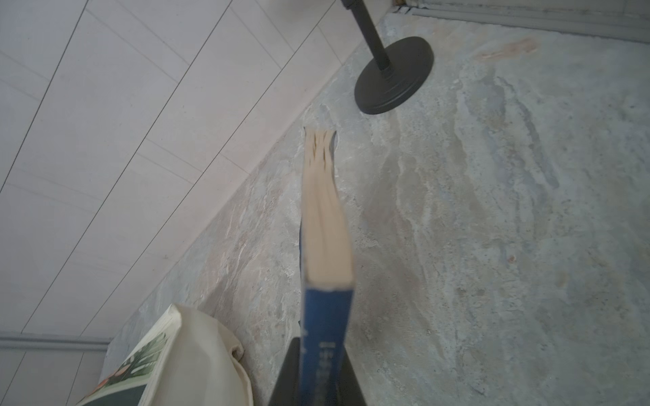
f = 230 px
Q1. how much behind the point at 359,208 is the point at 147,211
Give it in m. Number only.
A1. 0.236

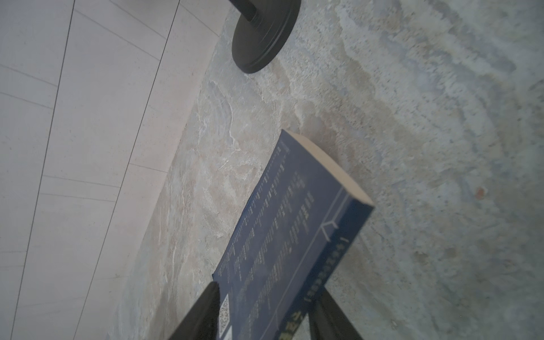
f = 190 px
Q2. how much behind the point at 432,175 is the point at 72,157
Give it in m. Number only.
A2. 0.238

